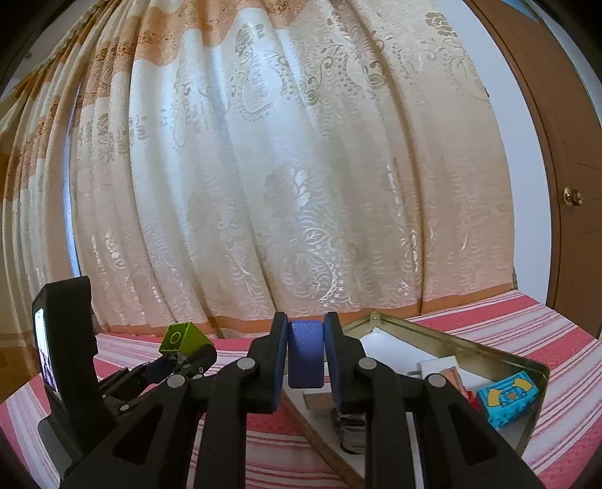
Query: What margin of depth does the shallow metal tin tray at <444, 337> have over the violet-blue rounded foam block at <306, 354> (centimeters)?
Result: Roughly 13.5 centimeters.
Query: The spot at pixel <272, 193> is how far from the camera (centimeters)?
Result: Close to 37.7 centimeters.
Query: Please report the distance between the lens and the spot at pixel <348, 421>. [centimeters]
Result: I'd say 16.7 centimeters.
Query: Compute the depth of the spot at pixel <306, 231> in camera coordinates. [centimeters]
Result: Roughly 37.7 centimeters from the viewpoint.
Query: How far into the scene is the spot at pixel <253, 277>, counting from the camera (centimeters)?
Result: Somewhere near 40.6 centimeters.
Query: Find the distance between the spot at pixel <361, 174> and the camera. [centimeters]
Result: The depth is 36.0 centimeters.
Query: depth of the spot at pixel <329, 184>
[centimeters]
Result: About 35.8 centimeters.
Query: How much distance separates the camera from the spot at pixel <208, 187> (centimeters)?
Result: Roughly 37.1 centimeters.
